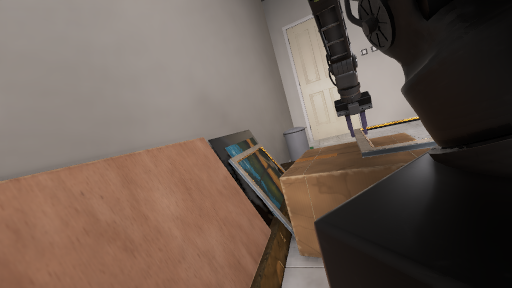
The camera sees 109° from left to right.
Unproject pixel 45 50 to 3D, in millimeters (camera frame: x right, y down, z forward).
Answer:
(-400, -178, 351)

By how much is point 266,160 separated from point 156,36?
2.634ft

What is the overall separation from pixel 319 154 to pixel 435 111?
0.692 meters

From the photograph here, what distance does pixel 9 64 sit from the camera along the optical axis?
0.304m

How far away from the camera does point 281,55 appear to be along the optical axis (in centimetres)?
327.6

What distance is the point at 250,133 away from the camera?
1220 millimetres

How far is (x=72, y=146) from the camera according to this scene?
356 millimetres

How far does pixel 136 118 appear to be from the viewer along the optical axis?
0.495m

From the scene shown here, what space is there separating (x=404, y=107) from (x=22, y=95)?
372.0 centimetres

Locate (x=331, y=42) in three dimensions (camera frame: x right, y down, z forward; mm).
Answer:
(213, -286, 520)

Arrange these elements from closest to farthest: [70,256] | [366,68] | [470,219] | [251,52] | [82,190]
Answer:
[470,219] → [70,256] → [82,190] → [251,52] → [366,68]

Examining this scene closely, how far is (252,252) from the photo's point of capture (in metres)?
0.572

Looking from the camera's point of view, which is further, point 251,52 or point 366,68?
point 366,68

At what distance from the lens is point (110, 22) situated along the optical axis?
488 millimetres

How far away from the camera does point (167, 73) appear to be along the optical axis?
0.644 meters

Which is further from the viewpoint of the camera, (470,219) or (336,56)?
(336,56)

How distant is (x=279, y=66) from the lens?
10.879ft

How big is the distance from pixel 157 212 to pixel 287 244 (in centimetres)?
52.9

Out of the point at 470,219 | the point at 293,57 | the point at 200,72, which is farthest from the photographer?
the point at 293,57

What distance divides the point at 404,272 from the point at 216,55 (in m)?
1.147

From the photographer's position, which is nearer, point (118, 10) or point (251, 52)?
point (118, 10)

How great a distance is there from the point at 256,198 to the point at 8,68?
0.740 meters

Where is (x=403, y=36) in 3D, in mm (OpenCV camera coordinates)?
(138, -101, 173)
